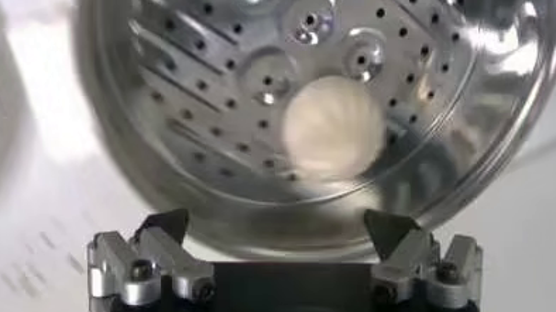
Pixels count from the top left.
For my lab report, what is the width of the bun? 7.2 cm.
